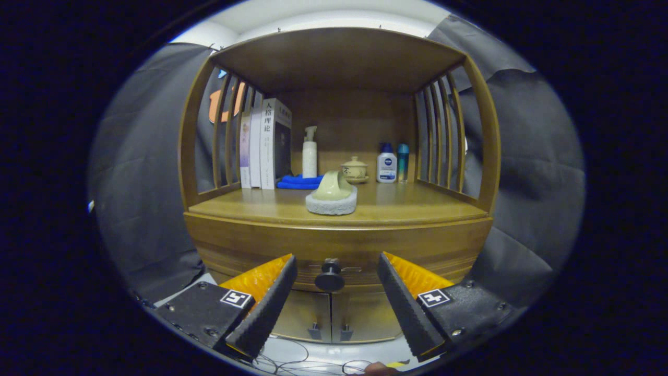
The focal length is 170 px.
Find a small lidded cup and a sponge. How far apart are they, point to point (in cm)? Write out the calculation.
Small lidded cup: pixel (355, 169), depth ≈ 45.7 cm
Sponge: pixel (333, 205), depth ≈ 21.9 cm
Difference across the image ≈ 10.1 cm
Depth difference = 45.7 - 21.9 = 23.8 cm
Straight-line distance = sqrt(difference across the image^2 + depth difference^2) = sqrt(10.1^2 + 23.8^2) = 25.9 cm
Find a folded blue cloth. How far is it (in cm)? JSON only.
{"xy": [297, 181], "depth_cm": 39.6}
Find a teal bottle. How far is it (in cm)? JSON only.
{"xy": [403, 161], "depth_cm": 50.3}
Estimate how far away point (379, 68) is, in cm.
31.6
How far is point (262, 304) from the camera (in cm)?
6.3
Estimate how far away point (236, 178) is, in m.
0.388
